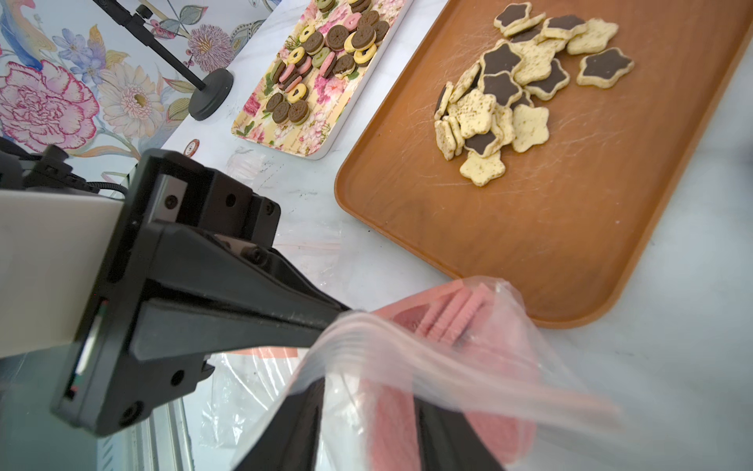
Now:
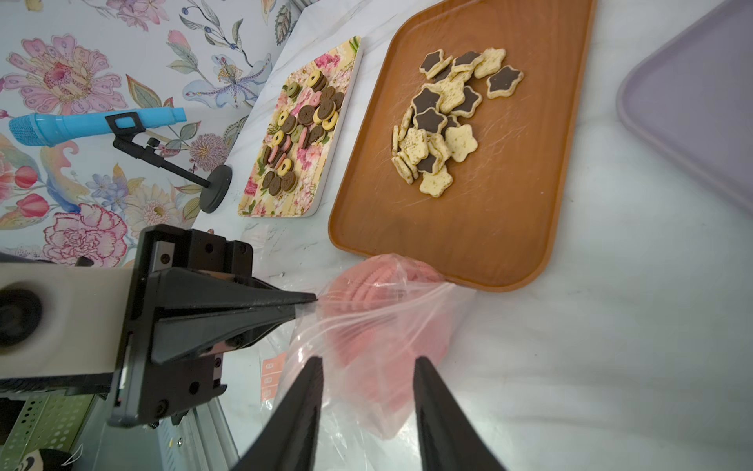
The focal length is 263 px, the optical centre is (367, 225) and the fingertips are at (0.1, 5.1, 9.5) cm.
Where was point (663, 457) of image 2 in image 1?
out of view
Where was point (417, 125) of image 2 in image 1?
[483, 88]
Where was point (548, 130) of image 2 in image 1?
[650, 147]
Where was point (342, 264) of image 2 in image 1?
[342, 228]
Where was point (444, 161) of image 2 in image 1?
[502, 145]
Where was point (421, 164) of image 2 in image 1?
[472, 139]
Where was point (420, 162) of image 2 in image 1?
[473, 137]
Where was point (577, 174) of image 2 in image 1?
[670, 212]
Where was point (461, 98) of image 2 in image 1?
[545, 72]
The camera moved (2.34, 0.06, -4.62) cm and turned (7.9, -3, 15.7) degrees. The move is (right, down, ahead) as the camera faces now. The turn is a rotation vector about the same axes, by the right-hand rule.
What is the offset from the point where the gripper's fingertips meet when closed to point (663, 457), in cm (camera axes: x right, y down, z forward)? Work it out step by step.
Same point in image 1: out of view, so can't triangulate
Depth ≈ 12.7 cm
Right of the camera ≈ 14.2 cm
Down from the camera ≈ 10.4 cm
Offset = (right, down, depth) − fingertips = (14.2, 10.4, 12.7) − (0.1, 5.1, 9.5) = (14.1, 5.3, 3.2) cm
If I closed now, would that point be between the fingertips? no
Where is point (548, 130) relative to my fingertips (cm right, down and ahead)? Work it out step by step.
Same point in image 1: (650, 147)
Lens distortion: small
Corrected for the turn = (650, 147) rotated by (-7.9, 3, -15.7) degrees = (638, 107)
Disparity in x = 638 − 548 = 90 px
Pixels from centre = 638 − 367 = 271 px
Depth = (focal length × move right − pixels from centre × move ahead) ÷ disparity = (263 × 2.34 − 271 × (-4.62)) ÷ 90 = (615.42 − (-1252.02)) ÷ 90 = 1867.44 ÷ 90 = 20.7 cm
Right of the camera ≈ 14.2 cm
Down from the camera ≈ -7.0 cm
Offset = (right, down, depth) − fingertips = (14.2, -7.0, 20.7) − (0.1, 5.1, 9.5) = (14.1, -12.1, 11.2) cm
If I closed now, would that point be between the fingertips? no
